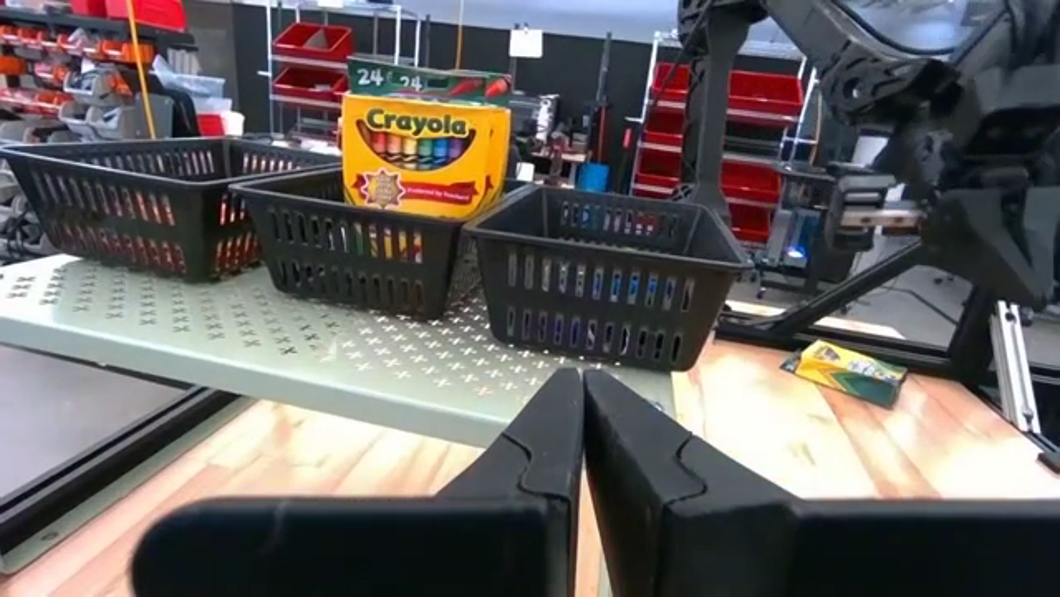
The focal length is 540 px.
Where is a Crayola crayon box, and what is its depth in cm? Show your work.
Location: (424, 148)
Edges: (344, 151), (506, 164)
Size in the image = √((506 − 344)² + (164 − 151)²) = 163 px
Actual size ≈ 8.8 cm
Distance from the camera = focal length × actual size / size in the image = 540 × 8.8 / 163 = 29.2 cm
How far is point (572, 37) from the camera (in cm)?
441.5
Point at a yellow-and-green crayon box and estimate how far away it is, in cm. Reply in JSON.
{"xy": [837, 367], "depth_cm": 58.9}
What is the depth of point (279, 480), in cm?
36.1
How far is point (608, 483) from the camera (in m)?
0.08
